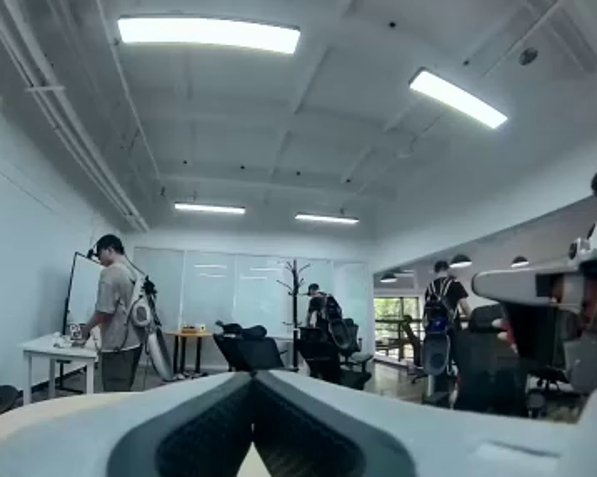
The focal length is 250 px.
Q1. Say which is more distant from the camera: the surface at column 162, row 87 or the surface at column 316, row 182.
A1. surface at column 316, row 182

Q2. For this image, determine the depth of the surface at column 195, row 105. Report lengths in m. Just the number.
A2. 2.97

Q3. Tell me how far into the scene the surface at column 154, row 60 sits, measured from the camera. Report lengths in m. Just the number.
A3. 2.25

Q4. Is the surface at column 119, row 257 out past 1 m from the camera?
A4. Yep

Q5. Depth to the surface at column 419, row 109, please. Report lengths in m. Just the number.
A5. 3.32

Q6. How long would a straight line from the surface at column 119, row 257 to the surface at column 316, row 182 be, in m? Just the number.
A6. 3.92

